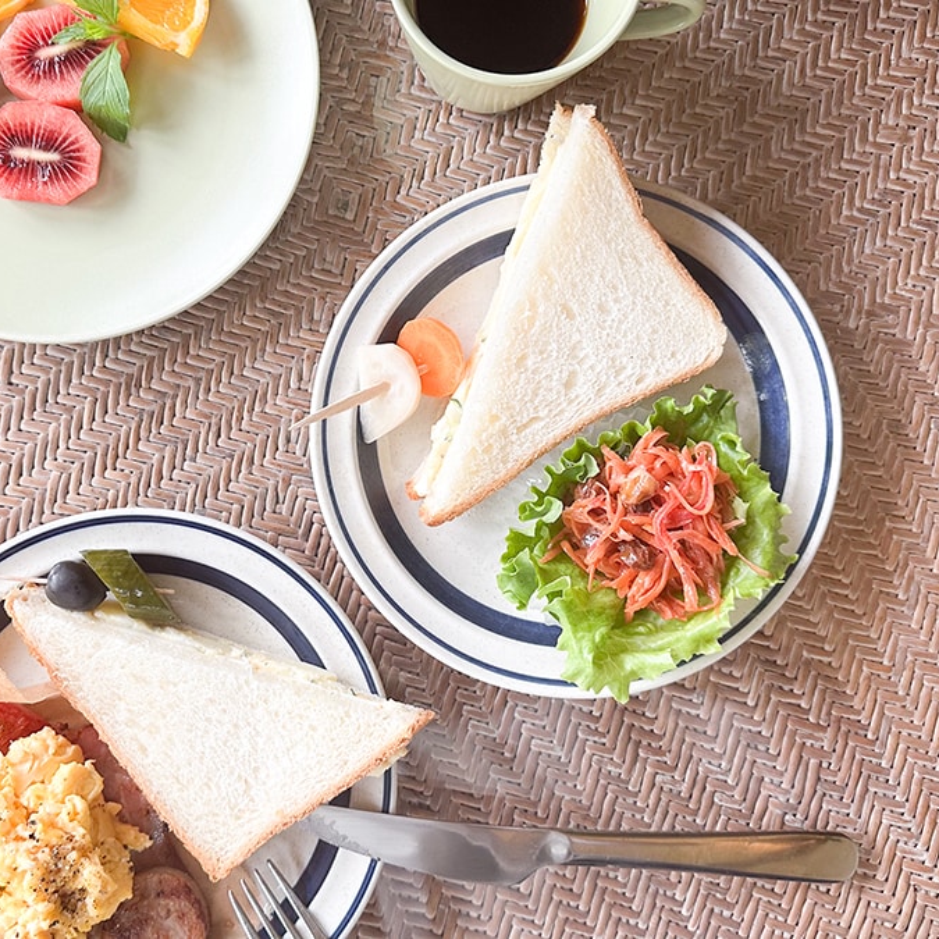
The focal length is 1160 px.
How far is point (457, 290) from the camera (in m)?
0.434
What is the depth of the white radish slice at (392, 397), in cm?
43.0
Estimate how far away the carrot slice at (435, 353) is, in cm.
43.5
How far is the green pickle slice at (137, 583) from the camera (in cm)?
42.5
